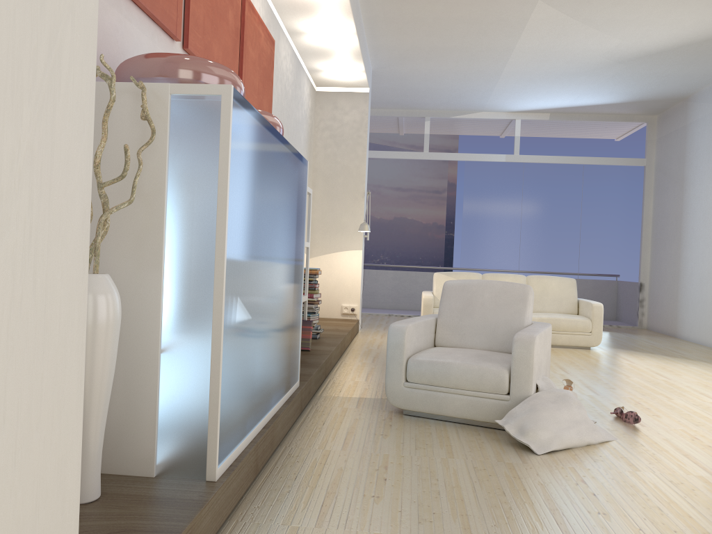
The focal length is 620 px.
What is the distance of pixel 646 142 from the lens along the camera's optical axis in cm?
1036

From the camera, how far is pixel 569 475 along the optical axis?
2.88 meters

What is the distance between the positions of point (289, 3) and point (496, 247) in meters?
6.23

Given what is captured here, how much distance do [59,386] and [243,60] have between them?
3.89 meters

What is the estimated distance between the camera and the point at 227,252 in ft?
7.19

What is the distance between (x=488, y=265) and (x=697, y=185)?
3368 millimetres

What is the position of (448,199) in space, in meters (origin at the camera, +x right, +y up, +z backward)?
(2.73, 1.99, -18.28)

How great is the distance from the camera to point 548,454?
10.5 ft

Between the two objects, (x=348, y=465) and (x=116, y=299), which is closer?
(x=116, y=299)

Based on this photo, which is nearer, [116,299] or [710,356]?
[116,299]

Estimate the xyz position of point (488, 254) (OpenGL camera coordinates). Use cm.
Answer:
(228, 21, -1061)

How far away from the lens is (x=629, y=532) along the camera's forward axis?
229 centimetres

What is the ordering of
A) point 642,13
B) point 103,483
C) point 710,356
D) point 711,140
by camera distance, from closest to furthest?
point 103,483, point 642,13, point 710,356, point 711,140

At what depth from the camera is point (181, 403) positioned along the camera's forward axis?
7.16 ft

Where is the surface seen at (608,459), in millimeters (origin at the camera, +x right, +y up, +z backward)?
(1295, -985, -3160)

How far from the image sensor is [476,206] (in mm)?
10624

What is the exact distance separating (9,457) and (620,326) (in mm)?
10716

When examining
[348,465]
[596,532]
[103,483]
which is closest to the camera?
[103,483]

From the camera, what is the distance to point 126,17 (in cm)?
279

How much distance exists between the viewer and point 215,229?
2.17 m

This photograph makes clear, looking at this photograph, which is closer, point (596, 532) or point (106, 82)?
point (106, 82)

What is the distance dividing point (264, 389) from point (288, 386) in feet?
2.05

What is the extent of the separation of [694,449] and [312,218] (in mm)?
5671
